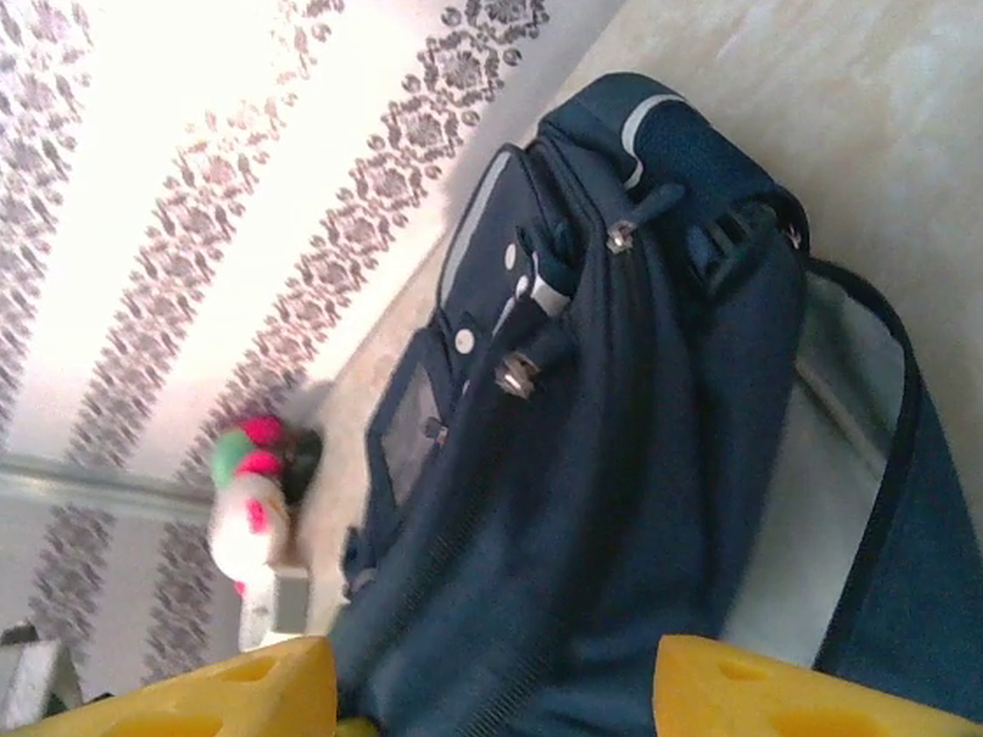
What depth would a depth sensor at the camera report for the bag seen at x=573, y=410? Answer in a sentence. -> The estimated depth of the bag from the camera is 21.9cm.
Where does the bag sit, left or right, with respect to the gripper? Answer in a sentence. -> Aligning the TCP with the bag requires a shift to the right.
